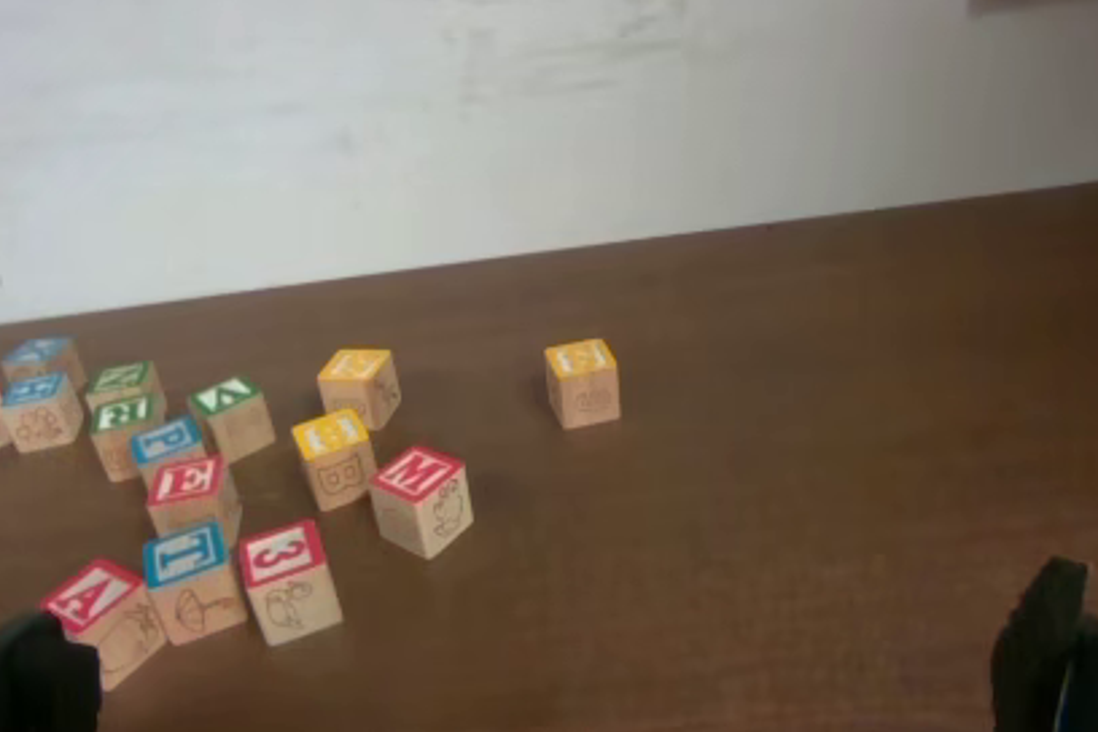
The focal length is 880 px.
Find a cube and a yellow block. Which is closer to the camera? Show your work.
Cube: pixel (195, 588), depth ≈ 32.8 cm
Yellow block: pixel (326, 434), depth ≈ 40.1 cm
Compare the depths: 32.8 < 40.1
Closer to the camera: cube
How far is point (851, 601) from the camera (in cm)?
31.7
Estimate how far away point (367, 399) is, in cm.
44.5
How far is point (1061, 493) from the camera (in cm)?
35.4
